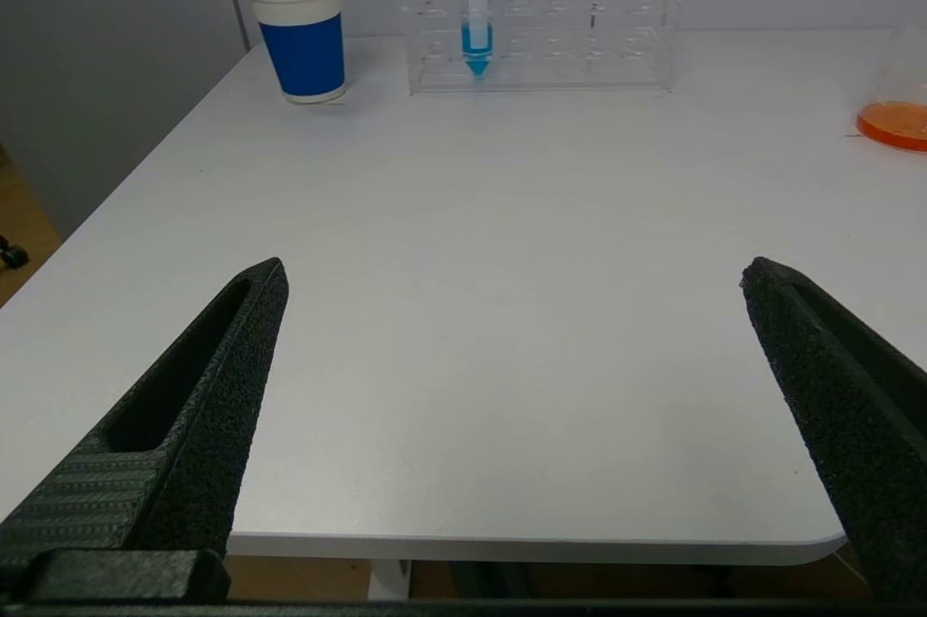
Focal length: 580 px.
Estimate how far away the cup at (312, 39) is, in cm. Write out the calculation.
Physical span ≈ 6.7 cm
Endpoints: (264, 43), (342, 37)
Span in pixels = √((342 - 264)² + (43 - 37)²) = 78 px
Distance = focal length × physical span / span in pixels = 580 × 6.7 / 78 = 49.8 cm
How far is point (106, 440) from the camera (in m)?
0.08
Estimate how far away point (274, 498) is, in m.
0.23
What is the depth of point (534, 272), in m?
0.33
